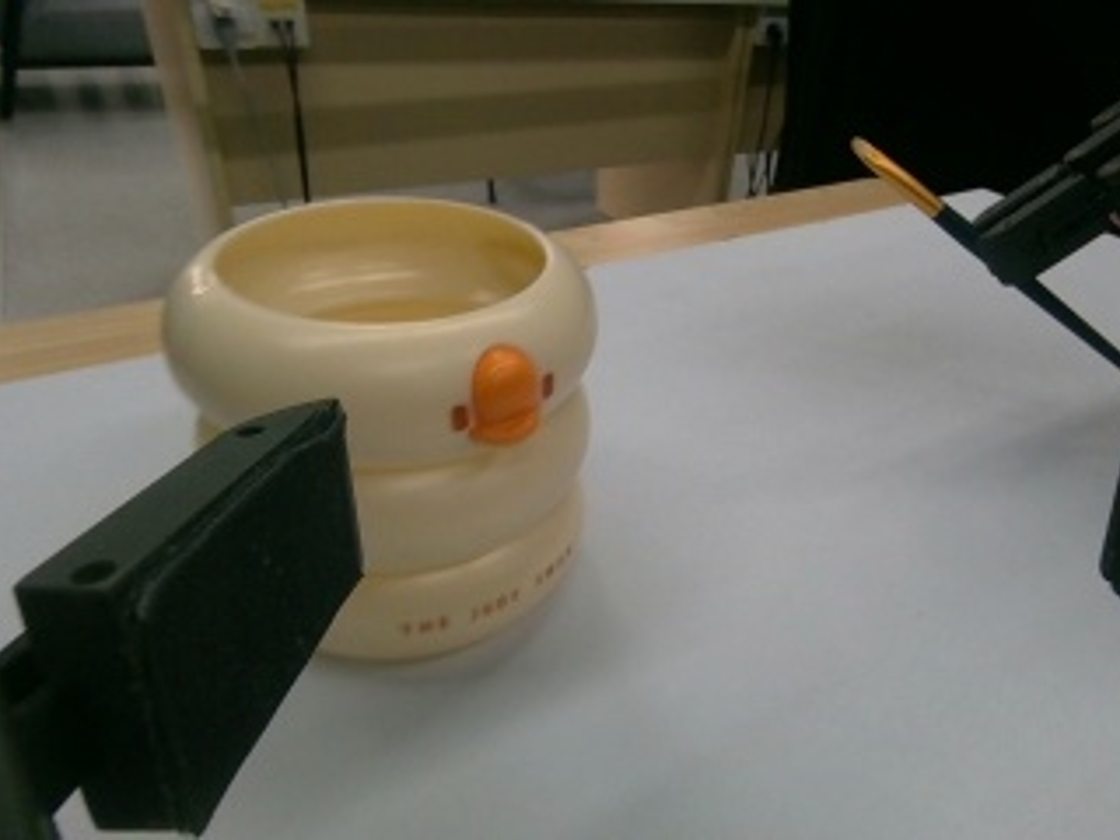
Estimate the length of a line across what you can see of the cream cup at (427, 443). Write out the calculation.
True span ≈ 12.9 cm
Edges: (328, 200), (503, 627)
Span in the image = √((503 - 328)² + (627 - 200)²) = 461 px
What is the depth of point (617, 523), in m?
0.266
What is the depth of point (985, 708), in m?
0.216
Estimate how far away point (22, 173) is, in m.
2.421
